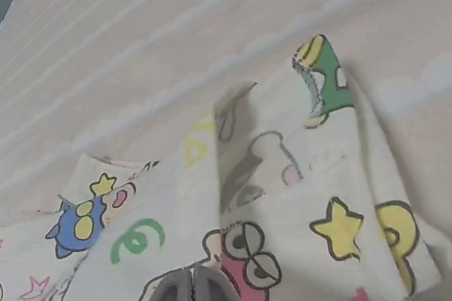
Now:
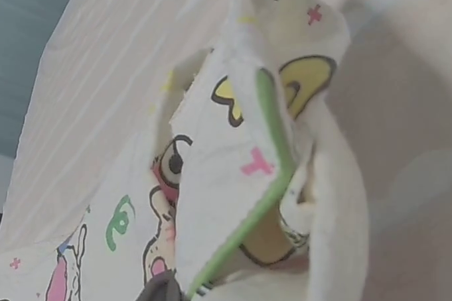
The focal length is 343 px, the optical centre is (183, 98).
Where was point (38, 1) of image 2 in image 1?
out of view
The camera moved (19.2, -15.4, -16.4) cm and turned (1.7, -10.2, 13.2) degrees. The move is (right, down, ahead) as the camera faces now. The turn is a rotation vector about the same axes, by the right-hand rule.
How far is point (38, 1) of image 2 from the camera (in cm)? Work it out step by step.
Same point in image 1: out of view, so can't triangulate
Depth by eye ≈ 170.4 cm
